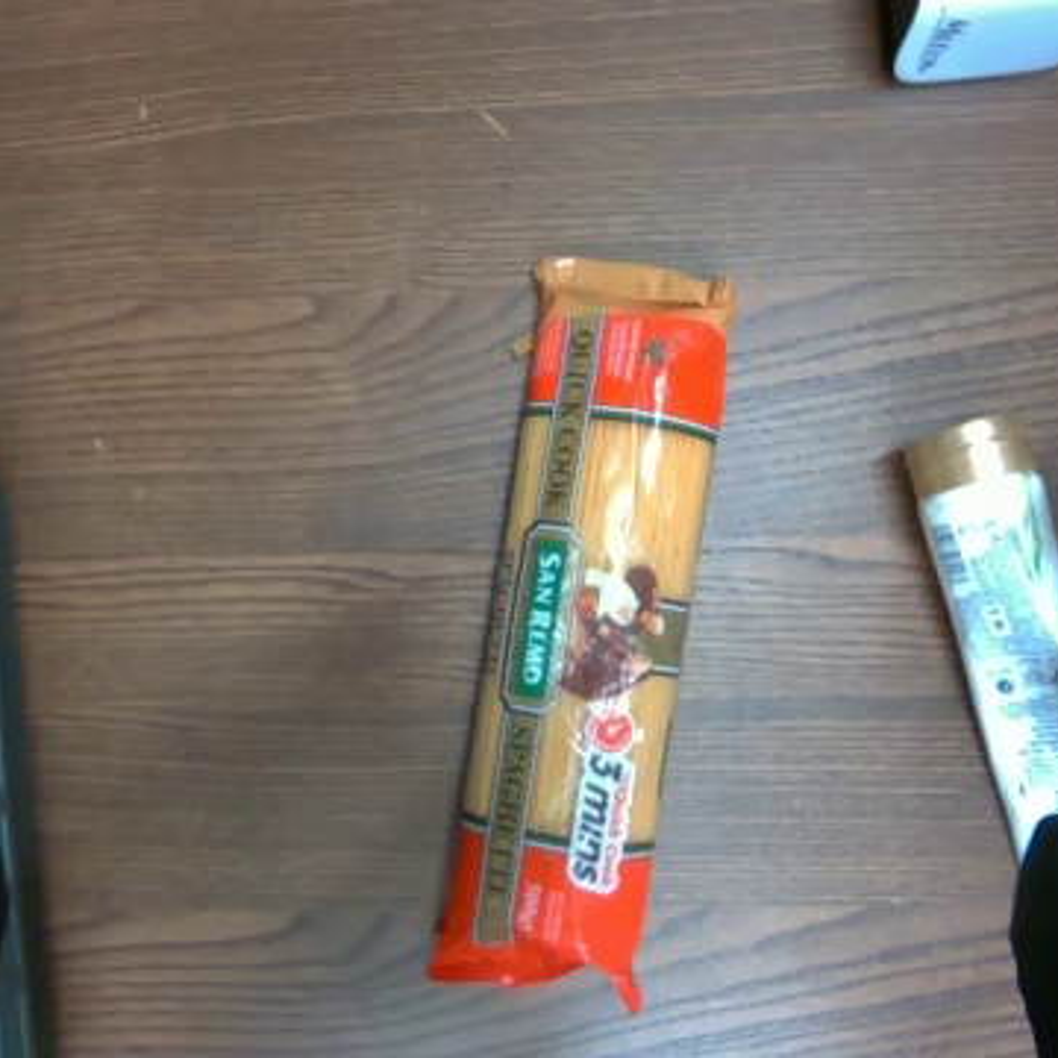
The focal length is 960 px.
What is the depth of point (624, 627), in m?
0.40
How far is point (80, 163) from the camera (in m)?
0.47
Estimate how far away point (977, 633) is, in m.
0.40
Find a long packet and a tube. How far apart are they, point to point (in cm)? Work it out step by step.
Long packet: pixel (592, 603), depth ≈ 40.1 cm
Tube: pixel (983, 509), depth ≈ 38.7 cm
Gap across the image ≈ 16.3 cm
Depth gap = 40.1 − 38.7 = 1.4 cm
Straight-line distance = √(gap across the image² + depth gap²) = √(16.3² + 1.4²) = 16.4 cm
